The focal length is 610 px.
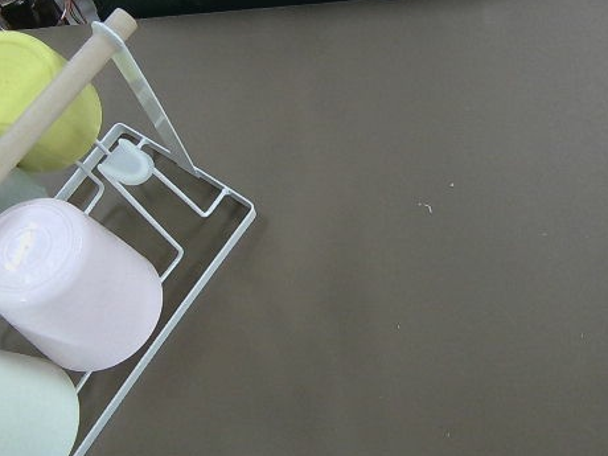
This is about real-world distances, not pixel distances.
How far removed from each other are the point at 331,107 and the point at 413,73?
7.3 centimetres

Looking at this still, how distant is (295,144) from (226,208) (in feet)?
0.238

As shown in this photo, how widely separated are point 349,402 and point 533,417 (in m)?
0.120

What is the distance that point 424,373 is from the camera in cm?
41.4

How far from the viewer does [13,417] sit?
0.946 feet

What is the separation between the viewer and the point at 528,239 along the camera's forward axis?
1.447 feet

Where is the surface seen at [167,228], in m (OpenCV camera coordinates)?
(-0.101, 0.000, 0.455)

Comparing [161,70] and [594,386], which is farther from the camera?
[161,70]

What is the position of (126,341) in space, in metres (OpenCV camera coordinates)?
(-0.095, 0.061, 0.332)

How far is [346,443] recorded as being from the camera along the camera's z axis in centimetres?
40.3

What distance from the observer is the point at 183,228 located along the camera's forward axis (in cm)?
45.5

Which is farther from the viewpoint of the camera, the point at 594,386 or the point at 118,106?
the point at 118,106

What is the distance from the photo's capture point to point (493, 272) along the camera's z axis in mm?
435

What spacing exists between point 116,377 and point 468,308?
24.5 centimetres

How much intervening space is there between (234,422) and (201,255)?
118 mm

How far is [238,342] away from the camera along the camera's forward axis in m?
0.426

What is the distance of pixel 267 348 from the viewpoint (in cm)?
42.5

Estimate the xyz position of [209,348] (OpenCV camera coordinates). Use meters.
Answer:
(-0.065, 0.082, 0.426)

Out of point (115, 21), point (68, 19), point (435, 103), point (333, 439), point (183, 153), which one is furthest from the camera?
point (68, 19)

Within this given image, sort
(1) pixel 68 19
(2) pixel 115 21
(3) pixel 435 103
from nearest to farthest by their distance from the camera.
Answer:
1. (2) pixel 115 21
2. (3) pixel 435 103
3. (1) pixel 68 19

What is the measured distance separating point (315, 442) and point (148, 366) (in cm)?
12.3

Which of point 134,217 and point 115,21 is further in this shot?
point 134,217

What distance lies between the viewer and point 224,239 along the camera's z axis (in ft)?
1.477
